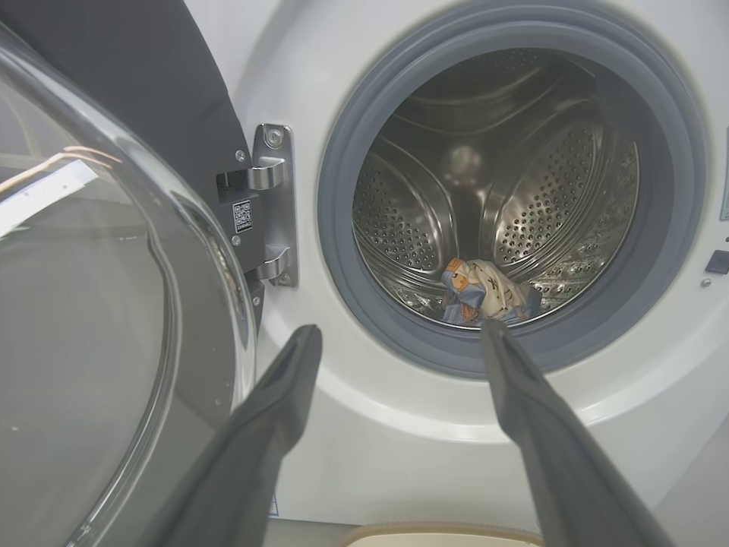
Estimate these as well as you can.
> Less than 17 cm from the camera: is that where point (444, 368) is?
No
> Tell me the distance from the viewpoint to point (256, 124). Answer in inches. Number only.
11.7
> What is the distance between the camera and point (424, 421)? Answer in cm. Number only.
42.2
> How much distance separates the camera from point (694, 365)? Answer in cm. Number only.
33.2
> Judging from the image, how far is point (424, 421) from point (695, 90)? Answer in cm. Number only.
39.8
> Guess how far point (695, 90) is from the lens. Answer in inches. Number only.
9.5
